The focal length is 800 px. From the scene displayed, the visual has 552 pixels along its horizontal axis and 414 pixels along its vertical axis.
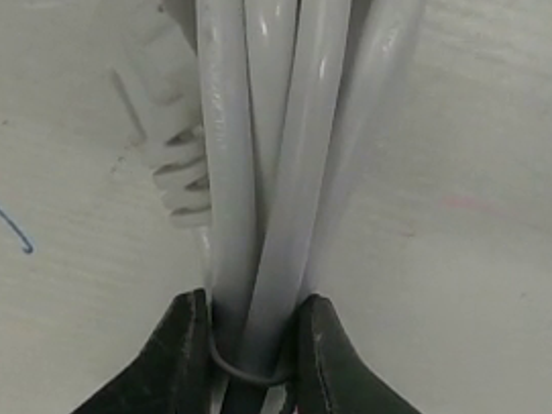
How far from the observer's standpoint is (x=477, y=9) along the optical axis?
15.5 cm

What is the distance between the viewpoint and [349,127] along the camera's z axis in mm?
128

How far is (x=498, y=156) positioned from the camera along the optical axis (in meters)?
0.175

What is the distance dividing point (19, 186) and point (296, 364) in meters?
0.083

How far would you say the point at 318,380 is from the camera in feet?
0.328

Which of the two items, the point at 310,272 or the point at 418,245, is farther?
the point at 418,245

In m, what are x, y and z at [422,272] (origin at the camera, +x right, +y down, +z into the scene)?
(0.035, 0.016, 0.194)

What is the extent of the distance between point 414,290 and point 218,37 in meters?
0.100

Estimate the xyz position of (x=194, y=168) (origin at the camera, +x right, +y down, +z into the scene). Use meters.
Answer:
(-0.015, -0.007, 0.150)

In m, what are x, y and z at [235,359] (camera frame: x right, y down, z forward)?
(-0.007, 0.025, 0.132)

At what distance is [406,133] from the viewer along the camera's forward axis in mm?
171

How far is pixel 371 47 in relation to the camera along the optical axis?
12.4 centimetres

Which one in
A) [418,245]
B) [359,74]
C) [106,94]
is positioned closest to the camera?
[359,74]

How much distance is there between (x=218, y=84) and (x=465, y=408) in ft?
0.461

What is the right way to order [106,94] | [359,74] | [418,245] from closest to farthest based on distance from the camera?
[359,74]
[106,94]
[418,245]

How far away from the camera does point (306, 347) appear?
0.114 meters

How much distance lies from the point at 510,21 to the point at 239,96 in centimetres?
6.5

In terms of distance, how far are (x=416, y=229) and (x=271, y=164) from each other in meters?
0.071

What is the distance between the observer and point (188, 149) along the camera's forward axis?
150 millimetres

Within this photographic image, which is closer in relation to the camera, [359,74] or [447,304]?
[359,74]

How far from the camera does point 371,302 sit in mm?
200
